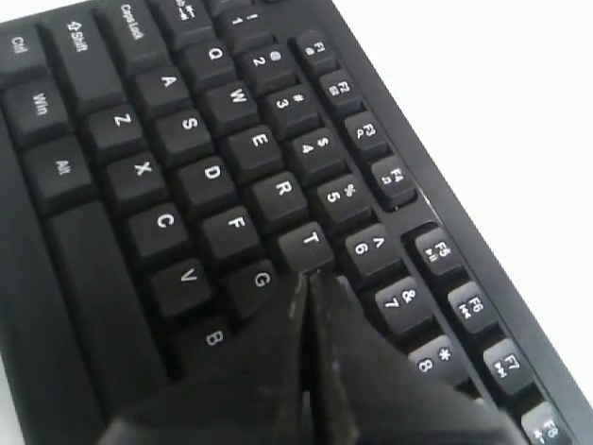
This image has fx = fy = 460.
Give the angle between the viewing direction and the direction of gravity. Roughly 21°
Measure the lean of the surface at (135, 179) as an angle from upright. Roughly 89°
